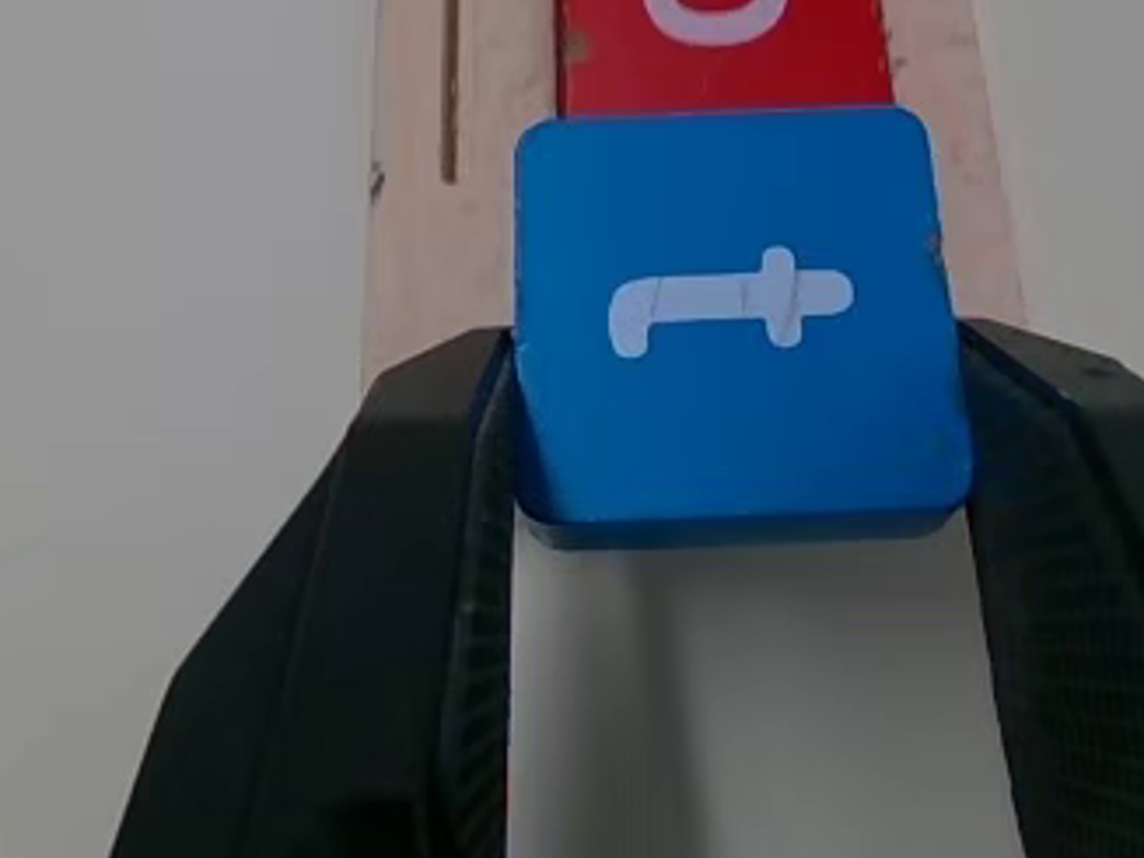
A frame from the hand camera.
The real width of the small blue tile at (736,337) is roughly 3.0cm.
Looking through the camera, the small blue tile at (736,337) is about 9.5cm away.
